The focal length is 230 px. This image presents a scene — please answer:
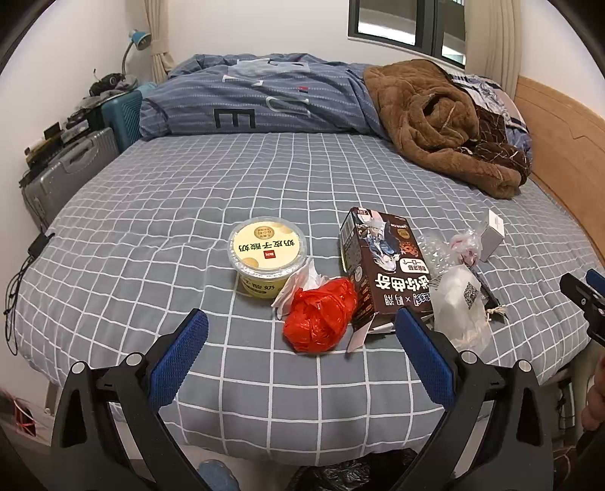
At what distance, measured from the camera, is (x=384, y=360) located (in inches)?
8.46

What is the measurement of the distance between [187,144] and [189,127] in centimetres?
10.8

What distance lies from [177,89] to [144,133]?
24.0 centimetres

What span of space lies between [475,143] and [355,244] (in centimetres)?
81.0

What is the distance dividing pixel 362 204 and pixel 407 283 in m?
0.233

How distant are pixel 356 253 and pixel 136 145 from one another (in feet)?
3.204

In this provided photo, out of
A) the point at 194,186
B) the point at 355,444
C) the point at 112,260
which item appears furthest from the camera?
the point at 194,186

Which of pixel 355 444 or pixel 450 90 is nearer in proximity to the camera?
pixel 355 444

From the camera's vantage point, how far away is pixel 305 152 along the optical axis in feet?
2.124

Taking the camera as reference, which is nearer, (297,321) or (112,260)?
(297,321)

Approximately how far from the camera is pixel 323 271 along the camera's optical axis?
12.25 inches

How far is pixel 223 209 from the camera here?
0.401 metres

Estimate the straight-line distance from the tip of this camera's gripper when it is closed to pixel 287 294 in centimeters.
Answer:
10.9

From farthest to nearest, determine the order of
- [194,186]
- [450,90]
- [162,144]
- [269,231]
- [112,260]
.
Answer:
[162,144] > [450,90] > [194,186] > [112,260] > [269,231]

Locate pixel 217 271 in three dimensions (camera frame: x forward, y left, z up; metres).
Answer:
(0.296, 0.111, -0.031)

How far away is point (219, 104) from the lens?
0.688m

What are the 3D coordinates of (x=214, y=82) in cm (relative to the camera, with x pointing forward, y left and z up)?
(65.7, 31.7, 61.3)

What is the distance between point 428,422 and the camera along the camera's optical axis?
170 mm

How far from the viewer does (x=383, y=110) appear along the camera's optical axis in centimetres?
68.6

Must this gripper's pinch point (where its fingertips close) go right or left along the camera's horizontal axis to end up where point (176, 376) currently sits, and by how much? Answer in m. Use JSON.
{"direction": "left", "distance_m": 0.049}

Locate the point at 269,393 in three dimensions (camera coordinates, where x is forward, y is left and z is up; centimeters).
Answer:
(19.2, 3.0, -14.0)

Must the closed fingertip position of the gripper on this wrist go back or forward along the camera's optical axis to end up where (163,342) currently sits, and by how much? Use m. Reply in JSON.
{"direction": "back", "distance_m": 0.054}

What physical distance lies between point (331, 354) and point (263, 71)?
0.969m

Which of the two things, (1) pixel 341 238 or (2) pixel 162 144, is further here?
(2) pixel 162 144

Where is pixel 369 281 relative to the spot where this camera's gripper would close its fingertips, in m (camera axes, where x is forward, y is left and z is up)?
(0.099, -0.070, 0.001)

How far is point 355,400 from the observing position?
0.190 metres

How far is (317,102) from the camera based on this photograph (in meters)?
0.695
